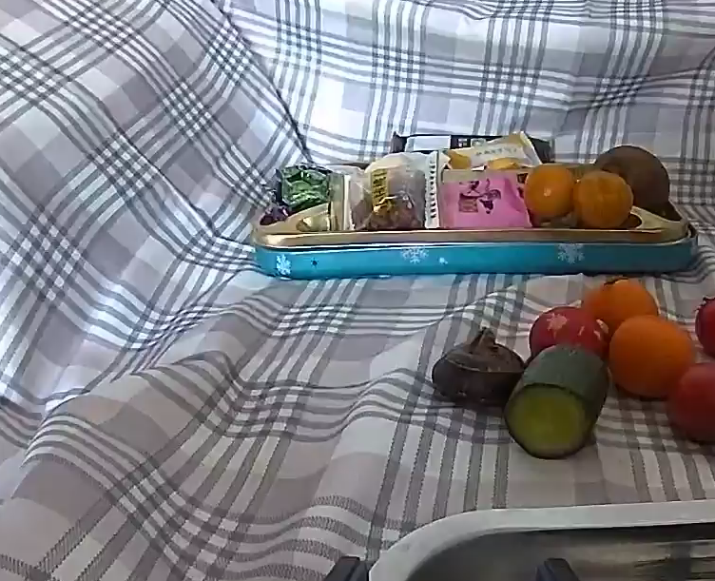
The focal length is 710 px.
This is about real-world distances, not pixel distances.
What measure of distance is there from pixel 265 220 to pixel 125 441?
0.27m

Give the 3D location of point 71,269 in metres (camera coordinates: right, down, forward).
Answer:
(-0.174, -0.018, 0.409)

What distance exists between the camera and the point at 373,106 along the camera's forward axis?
62.9 centimetres

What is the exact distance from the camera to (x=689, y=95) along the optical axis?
556 millimetres

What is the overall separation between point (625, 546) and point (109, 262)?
34.9 cm

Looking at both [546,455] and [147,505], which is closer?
[147,505]

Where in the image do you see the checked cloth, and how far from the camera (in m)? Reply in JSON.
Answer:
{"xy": [67, 263], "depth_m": 0.405}

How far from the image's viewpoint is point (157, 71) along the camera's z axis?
51.5 centimetres

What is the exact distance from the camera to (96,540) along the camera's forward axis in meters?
0.19

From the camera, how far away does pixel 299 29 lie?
612 mm

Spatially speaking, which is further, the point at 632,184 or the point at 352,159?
the point at 352,159

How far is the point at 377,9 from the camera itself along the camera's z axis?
22.23 inches

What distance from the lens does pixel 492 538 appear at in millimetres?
214

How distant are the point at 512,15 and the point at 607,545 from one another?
0.46 metres

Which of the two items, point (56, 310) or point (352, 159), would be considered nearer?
point (56, 310)

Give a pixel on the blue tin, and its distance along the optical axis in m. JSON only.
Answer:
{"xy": [475, 256], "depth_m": 0.438}

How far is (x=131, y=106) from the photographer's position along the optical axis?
481mm

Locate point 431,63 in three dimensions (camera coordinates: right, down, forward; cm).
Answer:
(5.8, -19.8, 58.9)

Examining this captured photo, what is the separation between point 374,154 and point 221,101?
0.15 metres
